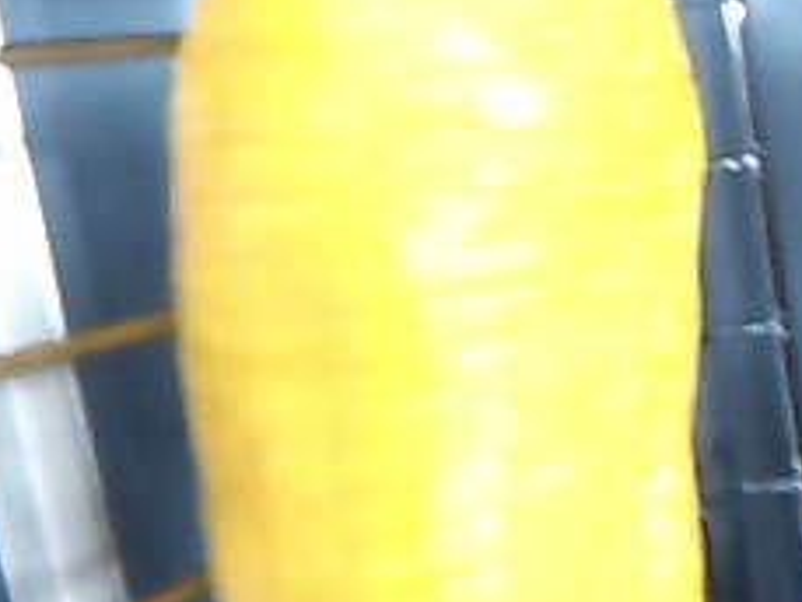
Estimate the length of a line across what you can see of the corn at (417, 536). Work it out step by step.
True span ≈ 4.3 cm
Endpoints: (207, 539), (701, 534)
Span in the image = √((701 - 207)² + (539 - 534)²) = 494 px
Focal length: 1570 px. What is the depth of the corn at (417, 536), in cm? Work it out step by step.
Distance from the camera = focal length × true span / span in the image = 1570 × 4.3 / 494 = 13.7 cm
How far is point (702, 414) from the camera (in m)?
0.283
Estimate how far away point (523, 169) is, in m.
0.124
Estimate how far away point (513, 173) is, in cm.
12.4
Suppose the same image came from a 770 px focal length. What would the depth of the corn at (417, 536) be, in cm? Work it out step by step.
Distance from the camera = focal length × true span / span in the image = 770 × 4.3 / 494 = 6.7 cm
